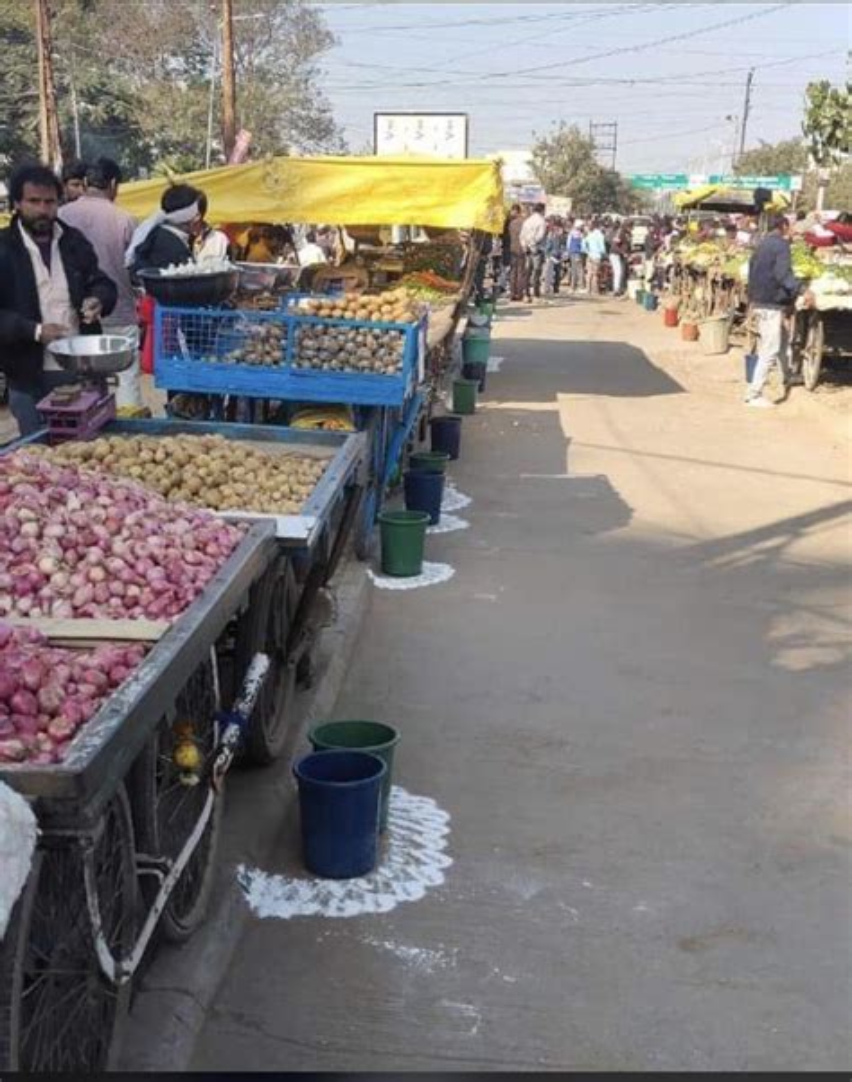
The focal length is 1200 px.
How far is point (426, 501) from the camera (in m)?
8.062
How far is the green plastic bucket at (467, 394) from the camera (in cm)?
1280.5
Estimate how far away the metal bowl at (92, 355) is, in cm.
526.2
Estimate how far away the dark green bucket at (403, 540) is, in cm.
698.4
